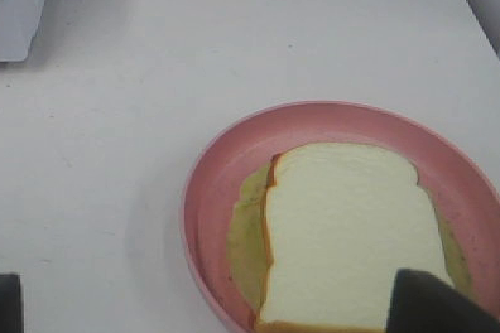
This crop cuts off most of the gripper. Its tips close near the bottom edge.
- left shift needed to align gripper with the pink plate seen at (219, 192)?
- No.
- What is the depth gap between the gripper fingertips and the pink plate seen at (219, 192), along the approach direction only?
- 11.5 inches or so.
